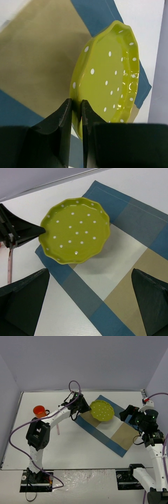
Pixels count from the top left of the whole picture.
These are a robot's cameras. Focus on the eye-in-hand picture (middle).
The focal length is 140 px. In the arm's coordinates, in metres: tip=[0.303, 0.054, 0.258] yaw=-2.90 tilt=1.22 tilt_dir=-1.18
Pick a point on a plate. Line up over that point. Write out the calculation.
Plate: pixel (75, 231)
Spot straight below the gripper: (124, 287)
Offset right in the picture ≈ -0.108 m
Offset up in the picture ≈ 0.145 m
Picture right, in the arm's axes = (cos(yaw), sin(yaw)) = (cos(-2.90), sin(-2.90)) = (-0.971, -0.239)
Picture up, in the arm's axes = (-sin(yaw), cos(yaw)) = (0.239, -0.971)
Move = offset right × picture right + offset up × picture up = -0.108 × (-0.971, -0.239) + 0.145 × (0.239, -0.971) = (0.140, -0.115) m
Goal = tip + move = (0.303, 0.054) + (0.140, -0.115) = (0.443, -0.061) m
Distance to move = √(0.140² + (-0.115)²) = 0.181 m
Lined up already (within 0.02 m)? 0.181 ≥ 0.02, so no
